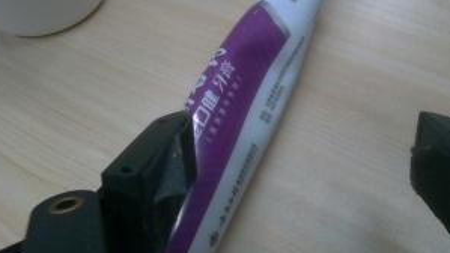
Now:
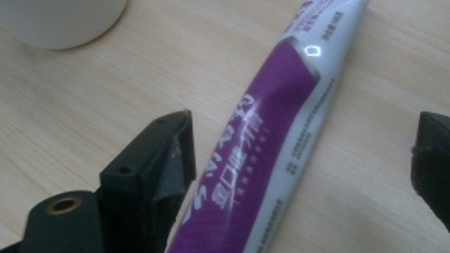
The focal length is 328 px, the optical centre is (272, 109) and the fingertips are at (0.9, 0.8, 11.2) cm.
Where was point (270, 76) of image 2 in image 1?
[242, 32]
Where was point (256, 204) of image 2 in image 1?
[229, 145]
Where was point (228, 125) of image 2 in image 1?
[201, 76]
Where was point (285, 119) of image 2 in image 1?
[257, 69]
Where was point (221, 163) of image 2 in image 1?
[194, 105]
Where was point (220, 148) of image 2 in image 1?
[193, 94]
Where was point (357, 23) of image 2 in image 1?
out of view
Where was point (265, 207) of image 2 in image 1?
[239, 149]
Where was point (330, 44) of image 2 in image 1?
[298, 5]
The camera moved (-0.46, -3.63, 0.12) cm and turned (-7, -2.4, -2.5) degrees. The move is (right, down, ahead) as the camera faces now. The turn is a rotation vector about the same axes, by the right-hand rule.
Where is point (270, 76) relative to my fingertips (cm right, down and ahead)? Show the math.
In image 1: (242, 32)
Lens distortion: small
With the camera's turn undone = (242, 32) rotated by (7, 2.4, 2.5) degrees = (259, -12)
Disparity in y = -12 - 76 = -88 px
Pixels from centre = -12 - 109 = -121 px
Depth = (focal length * move down - pixels from centre * move ahead) / disparity = (328 * (-3.63) - (-121) * 0.12) / (-88) = (-1190.64 - (-14.52)) / (-88) = -1176.12 / (-88) = 13.4 cm
Right of the camera = (x - centre x) * depth / focal length = (270 - 272) * 13.4 / 328 = -0.1 cm
Down from the camera = (y - centre y) * depth / focal length = (76 - 109) * 13.4 / 328 = -1.3 cm
From the fingertips = (right, down, depth) - fingertips = (-0.1, -1.3, 13.4) - (0.9, 0.8, 11.2) = (-1.0, -2.1, 2.2) cm
Would the fingertips close on that exact spot? no
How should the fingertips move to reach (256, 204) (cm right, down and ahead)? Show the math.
In image 1: (229, 145)
Lens distortion: small
With the camera's turn undone = (229, 145) rotated by (7, 2.4, 2.5) degrees = (242, 103)
Disparity in y = 103 - 204 = -101 px
Pixels from centre = 103 - 109 = -6 px
Depth = (focal length * move down - pixels from centre * move ahead) / disparity = (328 * (-3.63) - (-6) * 0.12) / (-101) = (-1190.64 - (-0.72)) / (-101) = -1189.92 / (-101) = 11.8 cm
Right of the camera = (x - centre x) * depth / focal length = (256 - 272) * 11.8 / 328 = -0.6 cm
Down from the camera = (y - centre y) * depth / focal length = (204 - 109) * 11.8 / 328 = 3.4 cm
From the fingertips = (right, down, depth) - fingertips = (-0.6, 3.4, 11.8) - (0.9, 0.8, 11.2) = (-1.5, 2.6, 0.6) cm
Would the fingertips close on that exact spot? no
